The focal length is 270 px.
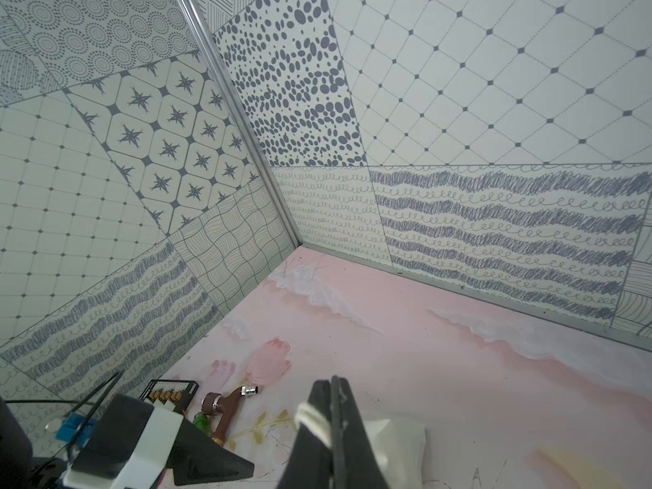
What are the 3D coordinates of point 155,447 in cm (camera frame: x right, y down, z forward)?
(-12.8, 14.2, 20.9)

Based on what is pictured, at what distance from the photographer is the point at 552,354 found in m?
0.438

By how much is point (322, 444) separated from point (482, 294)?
610 mm

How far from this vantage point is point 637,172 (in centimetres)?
32.2

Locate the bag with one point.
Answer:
[397, 435]

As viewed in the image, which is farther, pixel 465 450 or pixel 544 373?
pixel 544 373

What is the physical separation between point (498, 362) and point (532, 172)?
0.944ft

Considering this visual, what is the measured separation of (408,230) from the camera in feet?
2.041

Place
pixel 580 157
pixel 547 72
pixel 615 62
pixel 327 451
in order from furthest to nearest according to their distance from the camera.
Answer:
pixel 580 157 → pixel 547 72 → pixel 615 62 → pixel 327 451

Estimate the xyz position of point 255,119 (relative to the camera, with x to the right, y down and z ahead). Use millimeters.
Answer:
(-196, -326, 757)

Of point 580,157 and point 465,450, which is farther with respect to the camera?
point 465,450

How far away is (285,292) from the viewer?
790mm

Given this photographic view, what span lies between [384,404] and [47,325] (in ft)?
2.269

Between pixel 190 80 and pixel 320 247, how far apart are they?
1.847ft

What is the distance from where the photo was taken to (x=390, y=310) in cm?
61.4

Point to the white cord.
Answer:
(311, 417)

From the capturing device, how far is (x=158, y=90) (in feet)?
2.099

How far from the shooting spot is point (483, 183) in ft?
1.478

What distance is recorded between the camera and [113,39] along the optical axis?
1.864 feet
